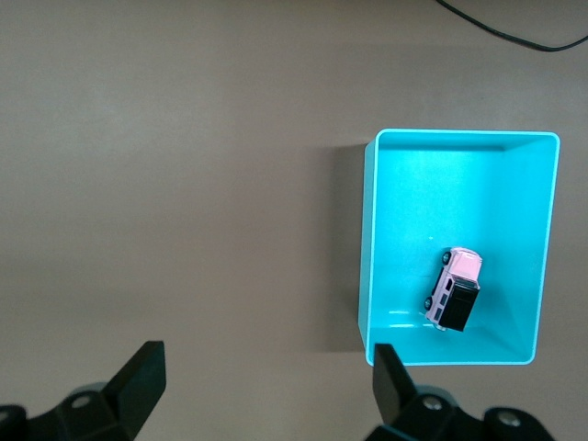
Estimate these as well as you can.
Can you estimate how far the point at 542,273 is from the bin @ 367,249 (millimetres)?
227
Tell me which of the point at 65,187 and the point at 123,379 sits nearer to the lens.
point at 123,379
How far away does the jeep @ 453,286 sit from the point where this was shot (millimetres)?
531
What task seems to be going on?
The gripper seems to be picking something up from a container or placing it there.
What's the range from the camera to the bin @ 367,249 (millimetres)?
502
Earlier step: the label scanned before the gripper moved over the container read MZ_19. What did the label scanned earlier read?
The label scanned earlier read MZ_19.
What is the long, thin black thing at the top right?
A cable or cord
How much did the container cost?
Can't tell from the photo
